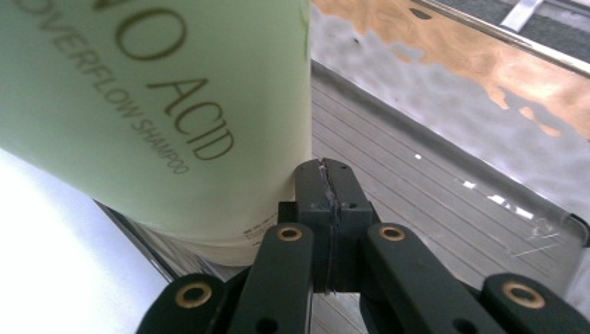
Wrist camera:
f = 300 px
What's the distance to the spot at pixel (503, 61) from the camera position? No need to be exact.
Looks like 13 cm.
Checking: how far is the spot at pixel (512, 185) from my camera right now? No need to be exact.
About 17 cm from the camera.
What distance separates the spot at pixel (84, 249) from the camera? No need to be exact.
It's roughly 17 cm from the lens.
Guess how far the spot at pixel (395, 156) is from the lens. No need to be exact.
It's about 18 cm away.
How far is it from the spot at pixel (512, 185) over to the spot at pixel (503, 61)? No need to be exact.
Around 8 cm, point to point.
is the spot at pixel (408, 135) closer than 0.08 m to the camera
No
